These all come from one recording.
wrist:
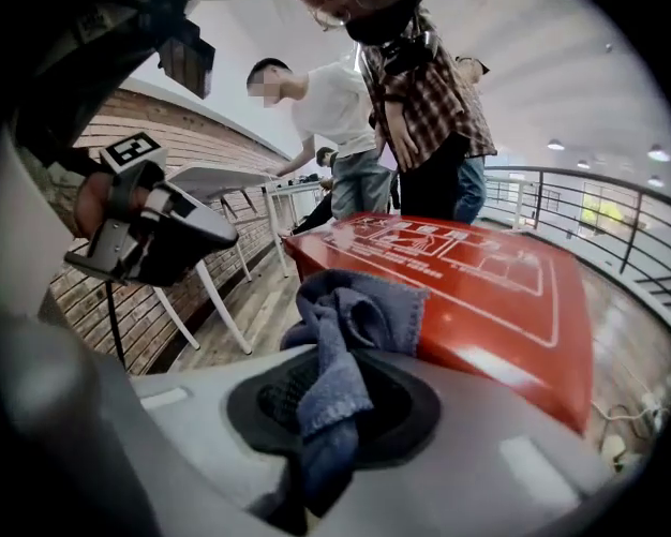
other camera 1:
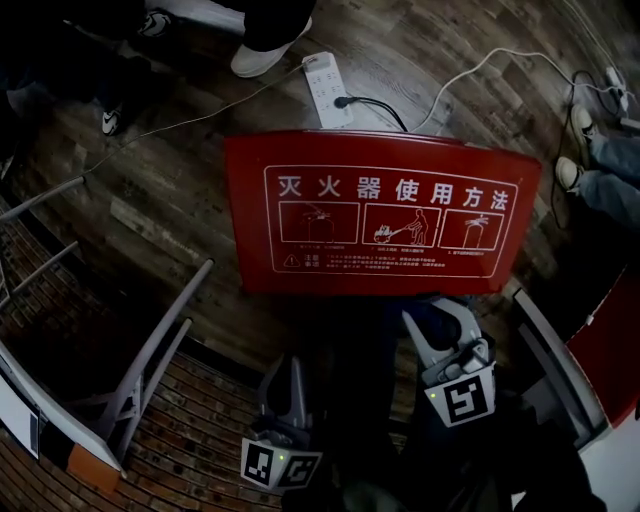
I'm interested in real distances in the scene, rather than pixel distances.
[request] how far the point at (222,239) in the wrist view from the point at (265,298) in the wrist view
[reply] 41 inches.
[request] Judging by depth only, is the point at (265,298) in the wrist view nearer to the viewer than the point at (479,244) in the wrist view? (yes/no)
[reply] No.
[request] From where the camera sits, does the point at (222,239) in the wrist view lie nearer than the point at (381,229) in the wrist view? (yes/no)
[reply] Yes.
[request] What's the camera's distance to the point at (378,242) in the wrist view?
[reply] 7 inches.
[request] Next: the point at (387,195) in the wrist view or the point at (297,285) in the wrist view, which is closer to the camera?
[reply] The point at (387,195) in the wrist view.
